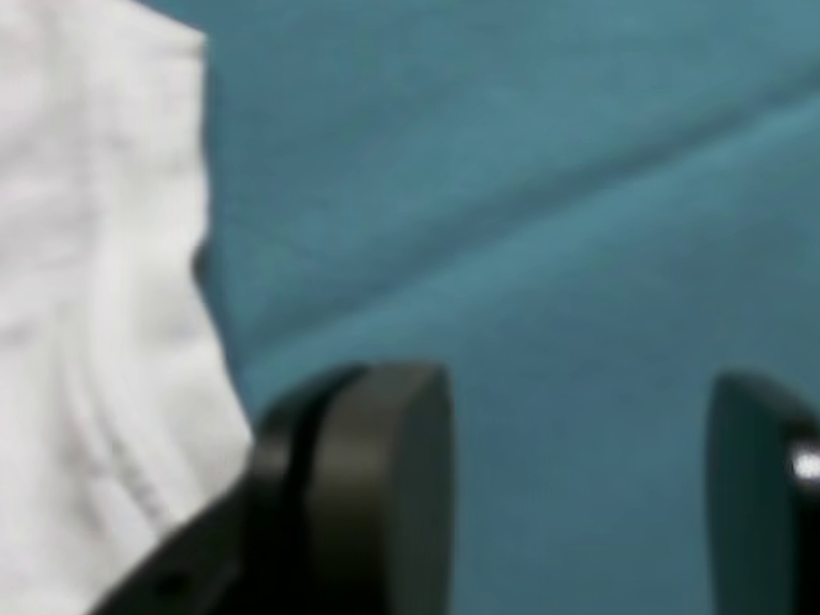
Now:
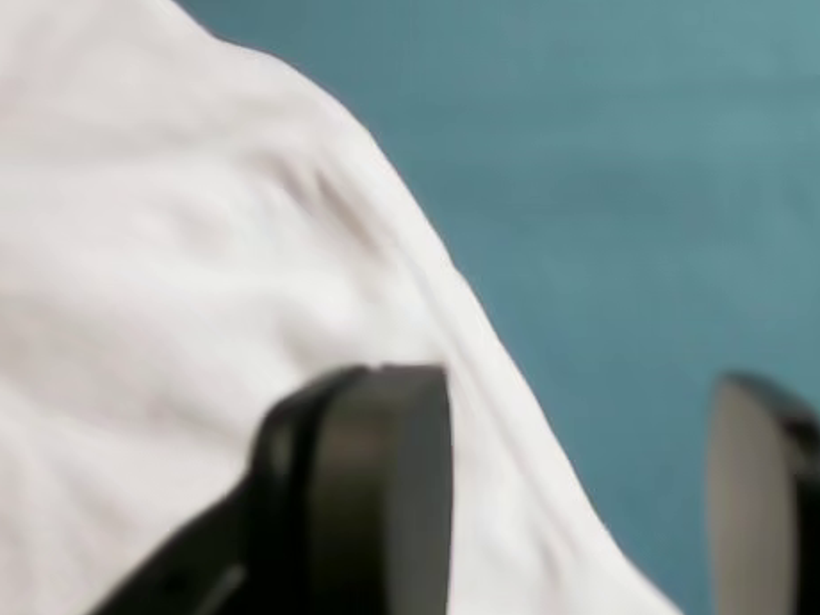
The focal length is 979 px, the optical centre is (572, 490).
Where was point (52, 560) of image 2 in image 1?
out of view
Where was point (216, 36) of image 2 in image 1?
out of view
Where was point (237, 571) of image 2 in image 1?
on the gripper
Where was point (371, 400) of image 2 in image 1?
on the gripper
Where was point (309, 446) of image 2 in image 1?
on the gripper
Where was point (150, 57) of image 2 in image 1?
out of view
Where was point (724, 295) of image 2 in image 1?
out of view
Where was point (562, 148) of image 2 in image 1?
out of view
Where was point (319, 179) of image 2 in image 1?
out of view
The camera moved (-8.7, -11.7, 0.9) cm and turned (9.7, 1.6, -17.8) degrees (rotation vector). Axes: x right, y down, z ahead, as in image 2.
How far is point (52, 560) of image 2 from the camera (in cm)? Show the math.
Match in image 1: out of view, so can't triangulate
Depth ≈ 22.7 cm
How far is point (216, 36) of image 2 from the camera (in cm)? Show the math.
Match in image 1: out of view, so can't triangulate
Depth ≈ 30.5 cm
